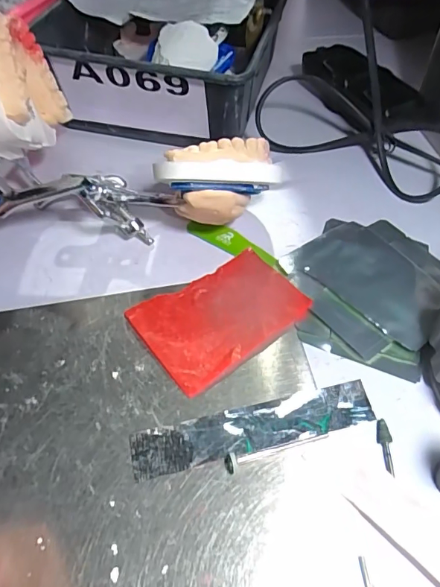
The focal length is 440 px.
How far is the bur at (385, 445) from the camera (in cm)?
19.6
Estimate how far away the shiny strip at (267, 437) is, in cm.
19.9
